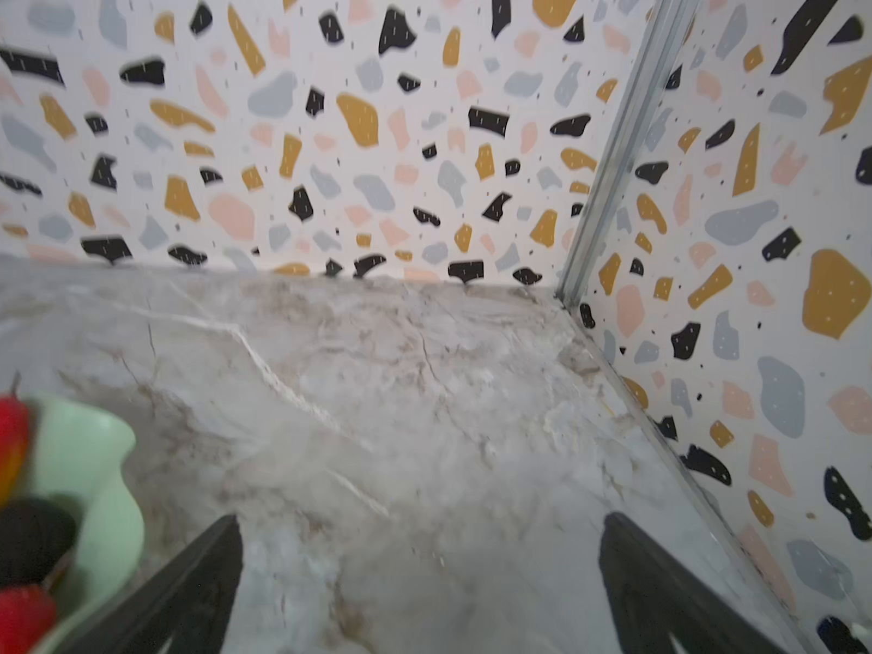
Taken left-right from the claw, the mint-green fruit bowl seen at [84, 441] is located 8 in left.
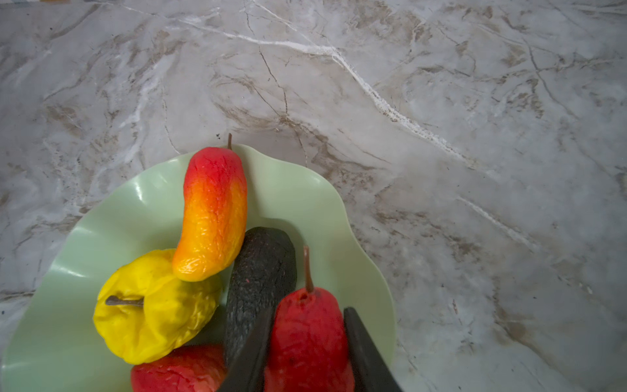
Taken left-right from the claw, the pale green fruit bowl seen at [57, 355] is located 7 in left.
